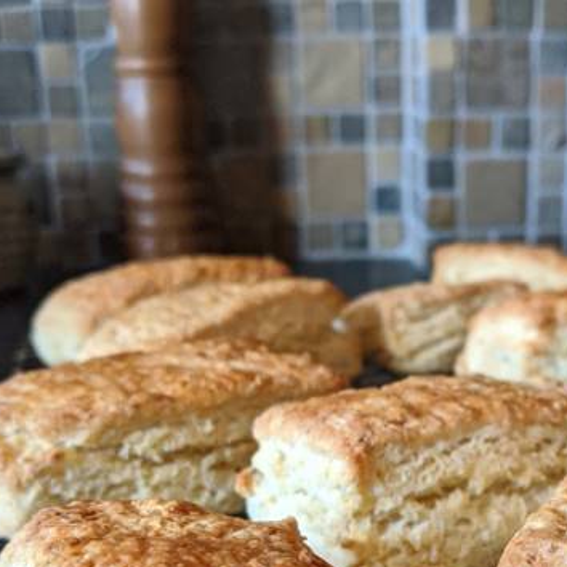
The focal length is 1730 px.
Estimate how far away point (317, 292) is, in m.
0.97
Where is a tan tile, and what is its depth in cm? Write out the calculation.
Location: (332, 72)
Edge pixels: (330, 108), (335, 40)
Size in pixels = sqrt((335 - 330)^2 + (108 - 40)^2) = 68 px
Actual size ≈ 4.8 cm
Distance = focal length * actual size / size in pixels = 1730 * 4.8 / 68 = 122.1 cm
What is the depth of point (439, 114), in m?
1.17
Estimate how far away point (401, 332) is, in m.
0.97
